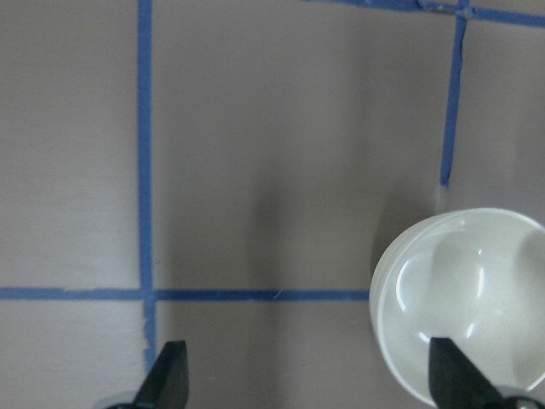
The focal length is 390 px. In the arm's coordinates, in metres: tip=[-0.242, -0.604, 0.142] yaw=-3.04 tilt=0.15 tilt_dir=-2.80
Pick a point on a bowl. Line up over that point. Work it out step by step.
Bowl: at (461, 277)
Spot straight below the gripper: (261, 262)
Offset right in the image ~ 0.172 m
Offset up in the image ~ -0.021 m
Image right, in the arm's axes = (cos(yaw), sin(yaw)) = (cos(-3.04), sin(-3.04)) = (-0.995, -0.101)
Image up, in the arm's axes = (-sin(yaw), cos(yaw)) = (0.101, -0.995)
Move = offset right * image right + offset up * image up = 0.172 * (-0.995, -0.101) + (-0.021) * (0.101, -0.995) = (-0.173, 0.004) m
Goal = tip + move = (-0.242, -0.604) + (-0.173, 0.004) = (-0.415, -0.600) m
Distance to move = sqrt((-0.173)**2 + 0.004**2) = 0.173 m
Already lined up (within 0.02 m)? 0.173 >= 0.02, so no
